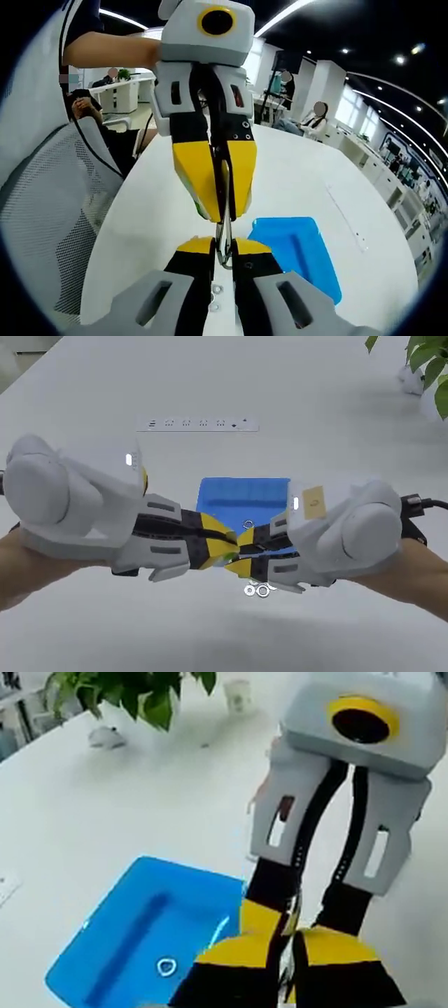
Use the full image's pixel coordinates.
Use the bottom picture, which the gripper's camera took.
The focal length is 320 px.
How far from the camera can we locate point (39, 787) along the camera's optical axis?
0.631 metres

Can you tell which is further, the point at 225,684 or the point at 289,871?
the point at 225,684

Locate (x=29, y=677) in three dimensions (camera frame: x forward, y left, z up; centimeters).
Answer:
(269.0, 221.6, 158.8)

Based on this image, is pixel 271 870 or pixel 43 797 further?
pixel 43 797

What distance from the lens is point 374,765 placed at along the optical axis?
13.5 centimetres

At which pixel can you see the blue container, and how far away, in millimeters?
[98, 971], 269 millimeters

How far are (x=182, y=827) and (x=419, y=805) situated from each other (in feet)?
1.120

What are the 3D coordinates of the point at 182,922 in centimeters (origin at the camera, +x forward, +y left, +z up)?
(31.7, 4.3, -8.3)

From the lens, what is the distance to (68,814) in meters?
0.518

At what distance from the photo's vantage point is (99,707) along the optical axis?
677mm

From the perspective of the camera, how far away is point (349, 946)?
0.315 ft

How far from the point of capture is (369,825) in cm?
14.0

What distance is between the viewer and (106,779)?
0.600 meters

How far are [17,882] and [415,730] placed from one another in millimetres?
492

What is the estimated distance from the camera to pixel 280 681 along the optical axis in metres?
0.995

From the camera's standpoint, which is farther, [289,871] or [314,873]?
[314,873]

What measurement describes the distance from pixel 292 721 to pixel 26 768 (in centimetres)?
85.3

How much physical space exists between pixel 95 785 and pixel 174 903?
1.193ft
